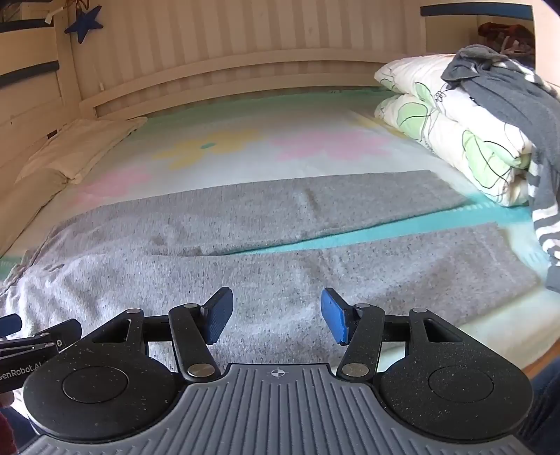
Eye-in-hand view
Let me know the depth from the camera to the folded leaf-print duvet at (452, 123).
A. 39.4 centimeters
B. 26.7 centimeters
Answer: A
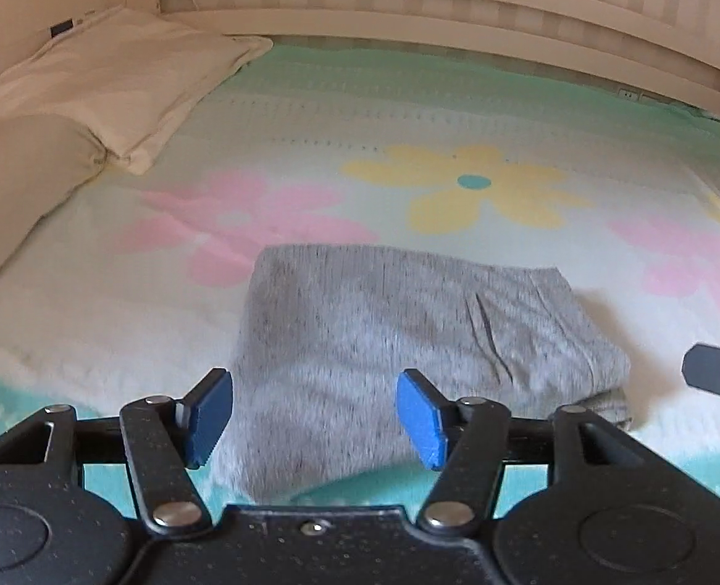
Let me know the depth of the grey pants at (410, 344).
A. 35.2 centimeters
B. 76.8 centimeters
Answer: A
